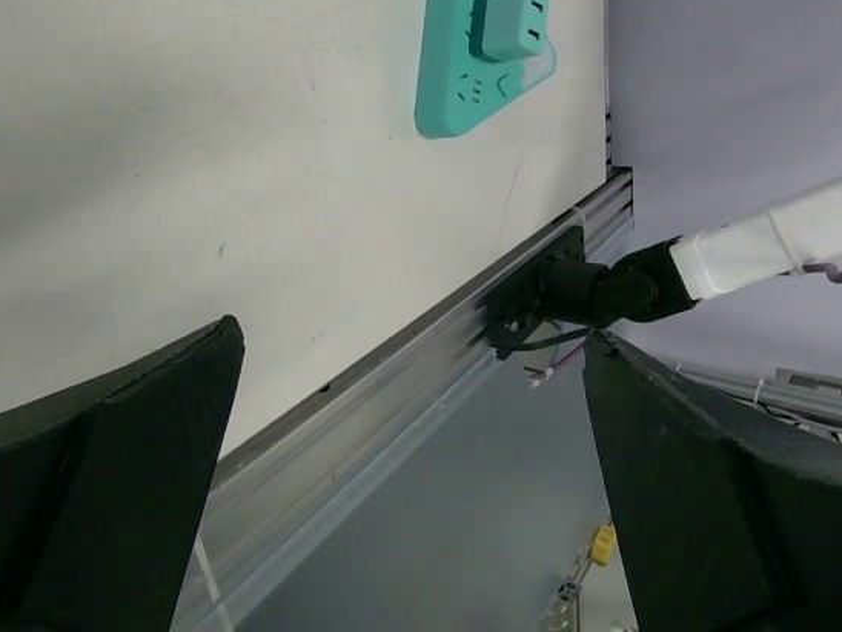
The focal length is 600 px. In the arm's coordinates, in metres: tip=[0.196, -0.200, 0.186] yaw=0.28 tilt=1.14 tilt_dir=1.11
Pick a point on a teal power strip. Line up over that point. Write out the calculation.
Teal power strip: pixel (463, 86)
Where the gripper would land: (72, 269)
Gap right in the image: about 0.243 m
Gap up in the image: about 0.101 m
Image right, in the arm's axes = (cos(yaw), sin(yaw)) = (cos(0.28), sin(0.28)) = (0.961, 0.276)
Image up, in the arm's axes = (-sin(yaw), cos(yaw)) = (-0.276, 0.961)
Move = gap right * image right + gap up * image up = 0.243 * (0.961, 0.276) + 0.101 * (-0.276, 0.961) = (0.206, 0.164) m
Goal = tip + move = (0.196, -0.200) + (0.206, 0.164) = (0.402, -0.036) m
Length of the move = sqrt(0.206^2 + 0.164^2) = 0.263 m
Lined up to begin with (within 0.02 m)? 0.263 >= 0.02, so no
